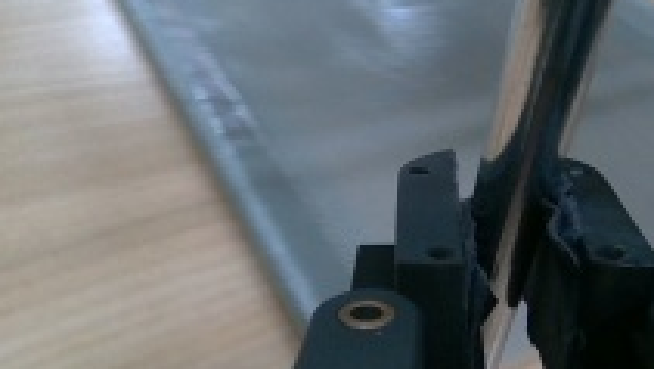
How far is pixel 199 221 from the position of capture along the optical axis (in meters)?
0.22

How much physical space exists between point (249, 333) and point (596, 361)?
125 mm

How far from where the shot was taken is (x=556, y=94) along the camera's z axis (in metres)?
0.08

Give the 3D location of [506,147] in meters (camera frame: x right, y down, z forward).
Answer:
(0.023, -0.005, 0.085)

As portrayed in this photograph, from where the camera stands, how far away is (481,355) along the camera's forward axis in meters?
0.09

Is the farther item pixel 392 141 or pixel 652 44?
pixel 652 44

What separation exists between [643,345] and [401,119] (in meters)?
0.20

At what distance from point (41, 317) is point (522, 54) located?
0.511 feet

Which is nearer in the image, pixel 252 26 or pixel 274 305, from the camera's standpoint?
pixel 274 305

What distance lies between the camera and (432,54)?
0.31 m

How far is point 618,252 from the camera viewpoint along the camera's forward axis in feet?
0.25

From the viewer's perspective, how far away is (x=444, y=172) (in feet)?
0.34

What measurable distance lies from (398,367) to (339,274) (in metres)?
0.14

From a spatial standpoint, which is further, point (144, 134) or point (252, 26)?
point (252, 26)

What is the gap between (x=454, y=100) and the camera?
0.925 feet

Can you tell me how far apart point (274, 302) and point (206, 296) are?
19mm

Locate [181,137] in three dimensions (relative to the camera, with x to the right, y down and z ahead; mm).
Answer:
(-51, -16, 252)

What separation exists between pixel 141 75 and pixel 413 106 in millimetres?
109

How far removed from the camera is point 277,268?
0.21 m

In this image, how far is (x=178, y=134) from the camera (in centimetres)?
25.3

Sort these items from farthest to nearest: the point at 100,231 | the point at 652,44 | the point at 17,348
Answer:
the point at 652,44 > the point at 100,231 > the point at 17,348

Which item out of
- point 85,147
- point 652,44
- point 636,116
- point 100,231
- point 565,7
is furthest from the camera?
point 652,44

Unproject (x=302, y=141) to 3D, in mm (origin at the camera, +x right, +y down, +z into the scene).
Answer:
(-8, -16, 253)
